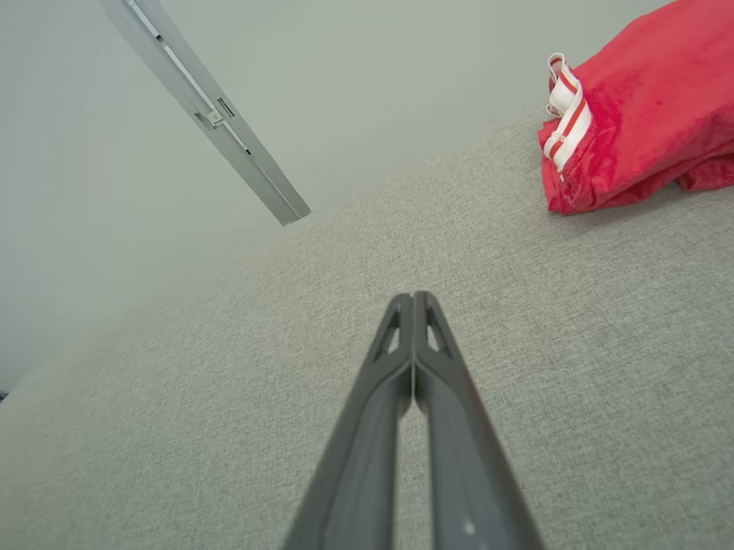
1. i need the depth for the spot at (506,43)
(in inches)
~25.5 in
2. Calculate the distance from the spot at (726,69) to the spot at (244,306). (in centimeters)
~38.0 cm
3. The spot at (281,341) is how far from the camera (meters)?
~0.289 m
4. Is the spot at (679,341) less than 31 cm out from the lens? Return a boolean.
true
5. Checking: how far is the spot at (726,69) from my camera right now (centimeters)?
~17.8 cm
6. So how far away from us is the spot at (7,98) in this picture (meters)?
~0.685 m
